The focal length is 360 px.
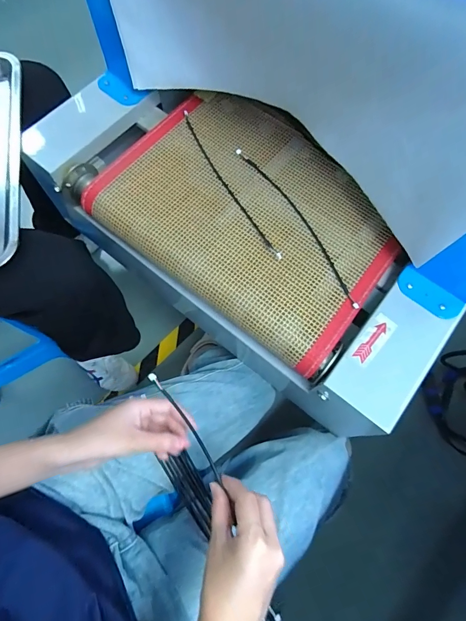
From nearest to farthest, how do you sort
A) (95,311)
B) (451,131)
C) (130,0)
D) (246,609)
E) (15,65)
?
(246,609) < (451,131) < (130,0) < (15,65) < (95,311)

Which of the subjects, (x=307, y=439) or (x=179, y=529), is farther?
(x=307, y=439)

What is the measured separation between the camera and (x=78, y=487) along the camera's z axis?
1.370 ft

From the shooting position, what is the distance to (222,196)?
0.50 m

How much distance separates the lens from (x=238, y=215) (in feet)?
1.61

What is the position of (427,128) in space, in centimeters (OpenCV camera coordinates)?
(18.3, -17.1, 33.7)

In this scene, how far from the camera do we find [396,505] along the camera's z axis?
103.3 cm

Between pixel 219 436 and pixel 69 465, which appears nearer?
pixel 69 465

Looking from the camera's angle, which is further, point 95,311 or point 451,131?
point 95,311

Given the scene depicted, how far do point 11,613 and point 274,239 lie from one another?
452mm

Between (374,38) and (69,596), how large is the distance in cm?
55.9

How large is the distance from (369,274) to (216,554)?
1.161ft

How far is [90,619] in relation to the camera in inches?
12.13

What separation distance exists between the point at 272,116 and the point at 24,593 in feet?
2.08

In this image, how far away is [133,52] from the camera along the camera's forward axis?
48.9 centimetres

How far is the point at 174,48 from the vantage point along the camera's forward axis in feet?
1.54

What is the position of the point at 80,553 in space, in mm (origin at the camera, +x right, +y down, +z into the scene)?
(-145, 231, 342)

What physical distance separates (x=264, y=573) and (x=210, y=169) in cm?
47.0

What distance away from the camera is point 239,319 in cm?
46.1

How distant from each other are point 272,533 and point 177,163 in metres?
0.46

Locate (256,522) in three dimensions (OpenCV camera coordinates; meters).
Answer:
(0.019, 0.171, 0.291)

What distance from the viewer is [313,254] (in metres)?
0.47

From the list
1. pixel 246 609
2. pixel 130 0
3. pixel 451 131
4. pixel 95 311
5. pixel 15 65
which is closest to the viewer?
pixel 246 609
